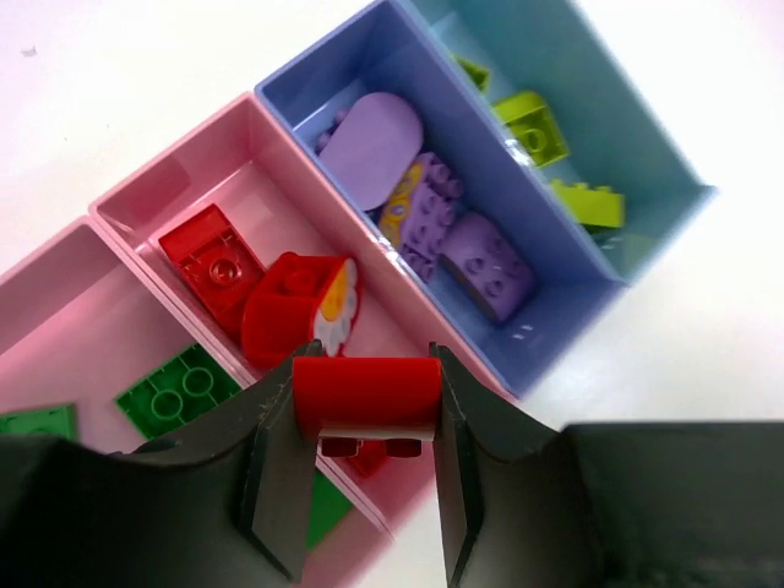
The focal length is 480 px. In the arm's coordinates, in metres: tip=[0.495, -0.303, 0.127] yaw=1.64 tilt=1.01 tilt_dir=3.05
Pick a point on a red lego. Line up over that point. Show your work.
Red lego: at (365, 390)
Spot straight below the gripper: (375, 354)
Offset right in the image ≈ -0.011 m
Offset up in the image ≈ -0.008 m
Image right, in the arm's axes = (cos(yaw), sin(yaw)) = (cos(1.64), sin(1.64)) = (-0.069, 0.998)
Image up, in the arm's axes = (-sin(yaw), cos(yaw)) = (-0.998, -0.069)
Move = offset right * image right + offset up * image up = -0.011 * (-0.069, 0.998) + (-0.008) * (-0.998, -0.069) = (0.009, -0.010) m
Target = tip + move = (0.495, -0.303) + (0.009, -0.010) = (0.504, -0.313) m
Distance to move = sqrt(0.009^2 + (-0.010)^2) = 0.013 m
Already lined up (within 0.02 m)? 0.013 < 0.02, so yes
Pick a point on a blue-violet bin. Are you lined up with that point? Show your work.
Blue-violet bin: at (368, 44)
Spot straight below the gripper: (375, 354)
Offset right in the image ≈ 0.009 m
Offset up in the image ≈ 0.144 m
Image right, in the arm's axes = (cos(yaw), sin(yaw)) = (cos(1.64), sin(1.64)) = (-0.069, 0.998)
Image up, in the arm's axes = (-sin(yaw), cos(yaw)) = (-0.998, -0.069)
Move = offset right * image right + offset up * image up = 0.009 * (-0.069, 0.998) + 0.144 * (-0.998, -0.069) = (-0.144, -0.001) m
Target = tip + move = (0.495, -0.303) + (-0.144, -0.001) = (0.351, -0.304) m
Distance to move = sqrt((-0.144)^2 + (-0.001)^2) = 0.144 m
Lined up (within 0.02 m)? 0.144 >= 0.02, so no
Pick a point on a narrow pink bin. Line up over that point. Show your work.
Narrow pink bin: at (159, 195)
Spot straight below the gripper: (375, 354)
Offset right in the image ≈ -0.079 m
Offset up in the image ≈ 0.068 m
Image right, in the arm's axes = (cos(yaw), sin(yaw)) = (cos(1.64), sin(1.64)) = (-0.069, 0.998)
Image up, in the arm's axes = (-sin(yaw), cos(yaw)) = (-0.998, -0.069)
Move = offset right * image right + offset up * image up = -0.079 * (-0.069, 0.998) + 0.068 * (-0.998, -0.069) = (-0.062, -0.084) m
Target = tip + move = (0.495, -0.303) + (-0.062, -0.084) = (0.433, -0.387) m
Distance to move = sqrt((-0.062)^2 + (-0.084)^2) = 0.104 m
Already lined up (within 0.02 m)? 0.104 >= 0.02, so no
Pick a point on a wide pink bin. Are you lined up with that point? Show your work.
Wide pink bin: at (49, 325)
Spot straight below the gripper: (375, 354)
Offset right in the image ≈ -0.133 m
Offset up in the image ≈ 0.015 m
Image right, in the arm's axes = (cos(yaw), sin(yaw)) = (cos(1.64), sin(1.64)) = (-0.069, 0.998)
Image up, in the arm's axes = (-sin(yaw), cos(yaw)) = (-0.998, -0.069)
Move = offset right * image right + offset up * image up = -0.133 * (-0.069, 0.998) + 0.015 * (-0.998, -0.069) = (-0.006, -0.134) m
Target = tip + move = (0.495, -0.303) + (-0.006, -0.134) = (0.489, -0.437) m
Distance to move = sqrt((-0.006)^2 + (-0.134)^2) = 0.134 m
Lined up (within 0.02 m)? 0.134 >= 0.02, so no
